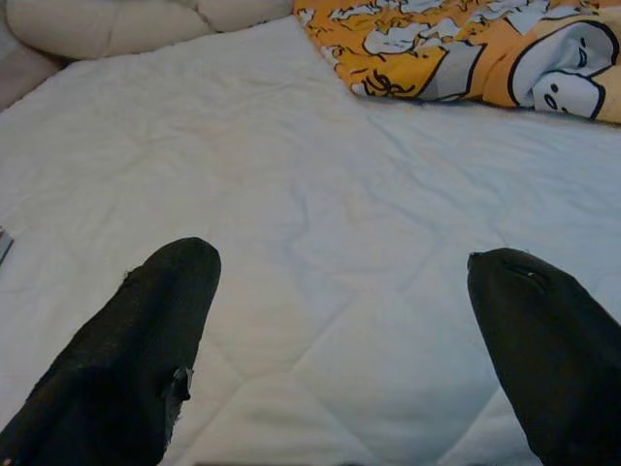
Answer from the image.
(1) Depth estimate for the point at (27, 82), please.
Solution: Around 38.1 inches
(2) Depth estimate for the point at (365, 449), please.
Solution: Around 10.8 inches
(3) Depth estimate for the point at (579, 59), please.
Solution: Around 18.0 inches
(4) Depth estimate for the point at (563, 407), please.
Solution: Around 2.6 inches
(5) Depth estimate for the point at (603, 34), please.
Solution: Around 17.8 inches
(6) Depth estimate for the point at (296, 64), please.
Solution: Around 30.5 inches
